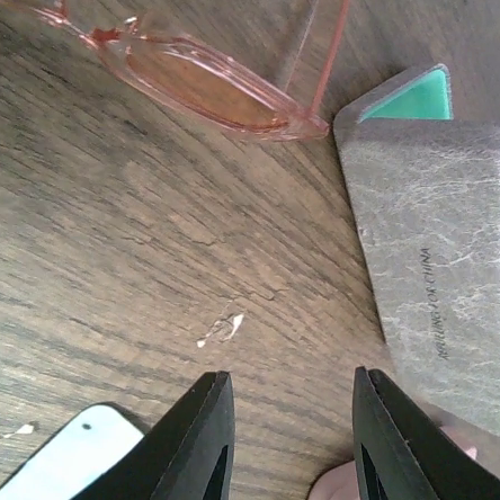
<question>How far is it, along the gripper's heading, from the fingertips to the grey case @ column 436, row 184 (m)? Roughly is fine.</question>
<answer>0.08 m forward.</answer>
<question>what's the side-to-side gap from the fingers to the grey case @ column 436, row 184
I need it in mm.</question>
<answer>Just about 52 mm right.</answer>
